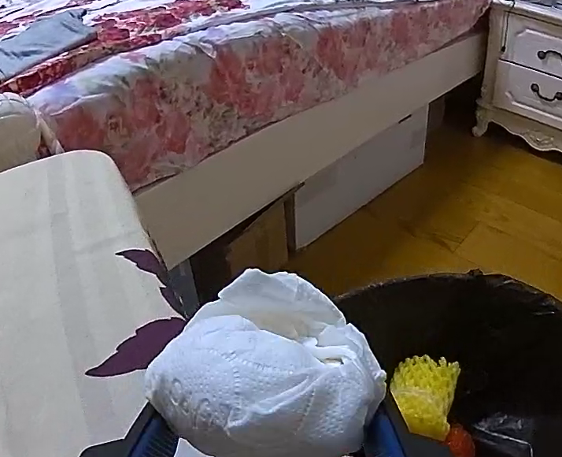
How much farther the spot at pixel (465, 94) is than the spot at pixel (68, 137) from the camera: 125.9cm.
The extra depth of the spot at pixel (6, 280) over the spot at pixel (364, 432) is 13.1cm.
Relative to the camera, the spot at pixel (256, 306) sits at a depth of 11.1cm.
In terms of distance to the camera, between the spot at pixel (440, 130) and the spot at pixel (298, 406) the larger belongs to the spot at pixel (440, 130).
